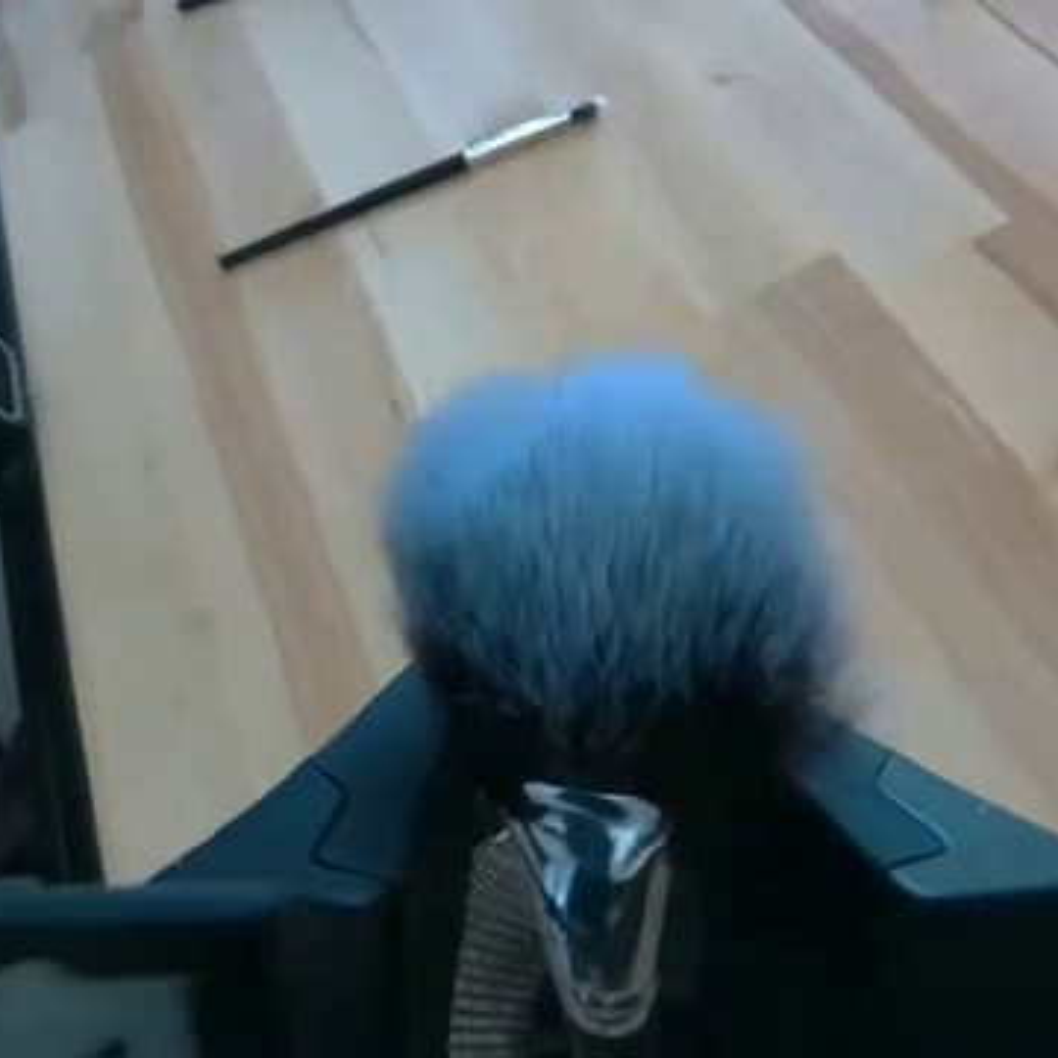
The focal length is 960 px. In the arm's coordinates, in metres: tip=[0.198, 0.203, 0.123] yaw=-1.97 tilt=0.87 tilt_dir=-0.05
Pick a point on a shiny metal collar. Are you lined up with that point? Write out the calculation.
Shiny metal collar: at (556, 853)
Going straight down, the gripper lands at: (582, 685)
Error right in the image ≈ 0.004 m
Error up in the image ≈ -0.022 m
Image right, in the arm's axes = (cos(yaw), sin(yaw)) = (cos(-1.97), sin(-1.97)) = (-0.389, -0.921)
Image up, in the arm's axes = (-sin(yaw), cos(yaw)) = (0.921, -0.389)
Move = error right * image right + error up * image up = 0.004 * (-0.389, -0.921) + (-0.022) * (0.921, -0.389) = (-0.022, 0.005) m
Goal = tip + move = (0.198, 0.203) + (-0.022, 0.005) = (0.176, 0.208) m
Length of the move = sqrt((-0.022)^2 + 0.005^2) = 0.023 m
Lined up (within 0.02 m)? 0.023 >= 0.02, so no
